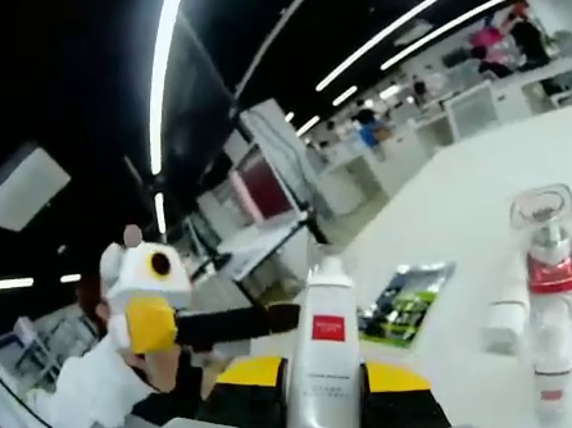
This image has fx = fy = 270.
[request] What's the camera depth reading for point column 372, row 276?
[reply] around 0.49 metres
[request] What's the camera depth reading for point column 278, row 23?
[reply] around 2.58 metres
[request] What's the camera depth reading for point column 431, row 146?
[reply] around 2.25 metres
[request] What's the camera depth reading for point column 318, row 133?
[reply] around 4.96 metres
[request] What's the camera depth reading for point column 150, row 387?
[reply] around 0.21 metres
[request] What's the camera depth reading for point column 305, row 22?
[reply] around 3.14 metres
